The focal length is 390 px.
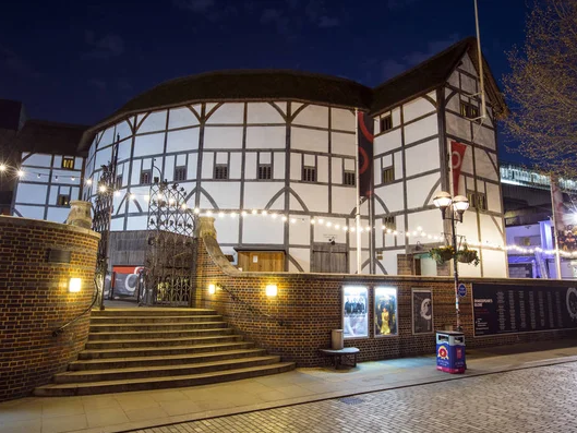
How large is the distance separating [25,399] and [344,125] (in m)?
17.3

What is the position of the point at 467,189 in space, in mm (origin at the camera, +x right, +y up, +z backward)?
(7994, 1221, -17499)

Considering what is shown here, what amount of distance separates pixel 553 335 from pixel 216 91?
58.0ft

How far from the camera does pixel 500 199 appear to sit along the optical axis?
62.6ft

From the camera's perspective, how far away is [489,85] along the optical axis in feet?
67.6

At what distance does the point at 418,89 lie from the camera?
18066mm

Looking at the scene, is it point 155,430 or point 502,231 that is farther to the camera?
point 502,231

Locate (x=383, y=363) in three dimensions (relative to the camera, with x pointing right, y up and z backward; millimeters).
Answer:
(2291, -3562, -9406)

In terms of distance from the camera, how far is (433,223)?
54.6ft

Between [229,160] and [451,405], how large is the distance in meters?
14.8

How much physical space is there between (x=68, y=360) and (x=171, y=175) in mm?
13274

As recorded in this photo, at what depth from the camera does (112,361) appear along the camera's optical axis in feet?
23.0

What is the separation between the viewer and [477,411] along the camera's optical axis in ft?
19.1

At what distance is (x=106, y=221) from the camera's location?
1033 cm

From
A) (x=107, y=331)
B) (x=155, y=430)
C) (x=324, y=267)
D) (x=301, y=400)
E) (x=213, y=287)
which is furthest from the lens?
(x=324, y=267)

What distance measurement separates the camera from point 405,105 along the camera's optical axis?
62.5ft

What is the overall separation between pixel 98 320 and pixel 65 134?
24166mm

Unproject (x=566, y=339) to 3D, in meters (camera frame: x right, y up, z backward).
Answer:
(9.86, -4.37, -13.96)

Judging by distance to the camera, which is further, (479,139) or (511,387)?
(479,139)

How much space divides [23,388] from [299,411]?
14.4ft

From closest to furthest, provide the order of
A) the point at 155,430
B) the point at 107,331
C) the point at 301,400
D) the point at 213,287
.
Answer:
the point at 155,430 < the point at 301,400 < the point at 107,331 < the point at 213,287

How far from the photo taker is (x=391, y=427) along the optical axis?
5.13 m
